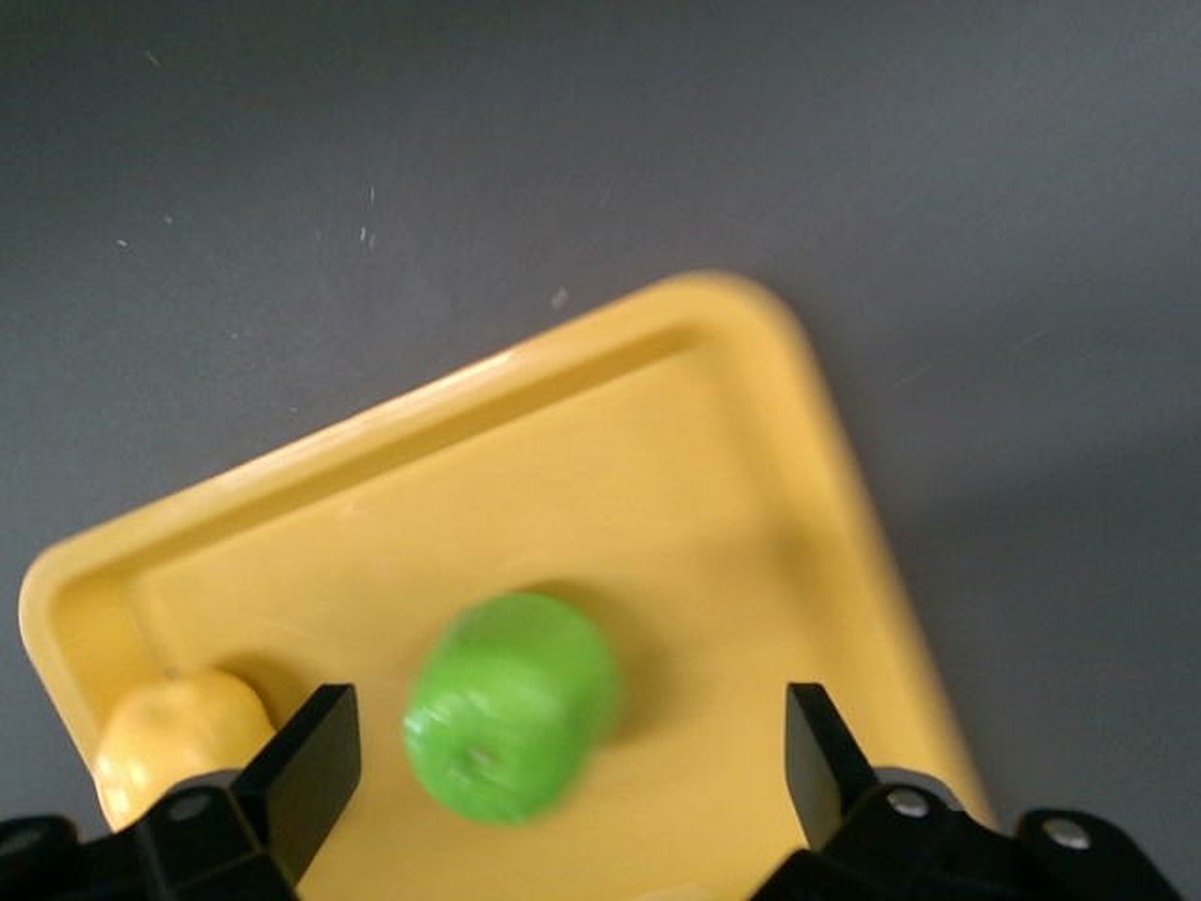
Confirm or deny: the apple at (511, 708) is wider than 1 inch.
Yes
How far do you reckon the apple at (511, 708) is from the potato at (171, 736)?
Close to 5.3 inches.
